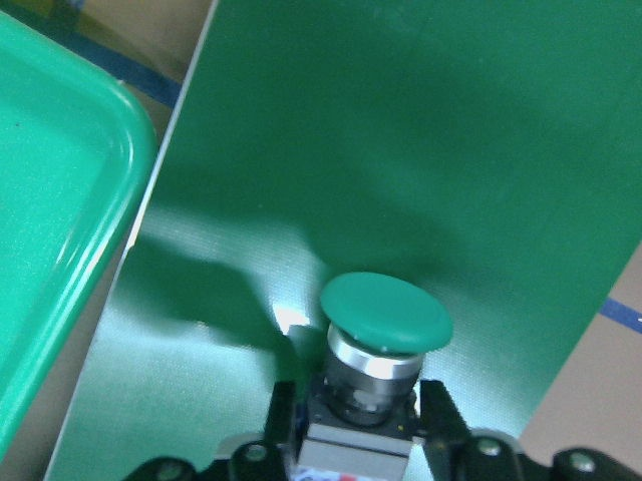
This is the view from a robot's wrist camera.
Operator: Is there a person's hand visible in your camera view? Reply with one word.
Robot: No
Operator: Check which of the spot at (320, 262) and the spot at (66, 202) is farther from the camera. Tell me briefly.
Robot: The spot at (66, 202), I'd say.
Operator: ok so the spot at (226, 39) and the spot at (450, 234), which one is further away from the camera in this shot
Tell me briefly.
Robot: The spot at (450, 234) sits farther back.
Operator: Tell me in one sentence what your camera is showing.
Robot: My black gripper is at the bottom of the view by a push button with a round green cap, above a shiny green surface, with part of a lighter green tray-like object at the left and bits of a tan surface with blue tape at the edges.
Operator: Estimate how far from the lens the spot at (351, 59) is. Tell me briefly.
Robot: Roughly 12.7 centimeters.
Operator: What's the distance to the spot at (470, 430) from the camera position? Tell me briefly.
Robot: I'd say 11.8 centimeters.
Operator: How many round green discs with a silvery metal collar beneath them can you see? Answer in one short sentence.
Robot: I can see one.
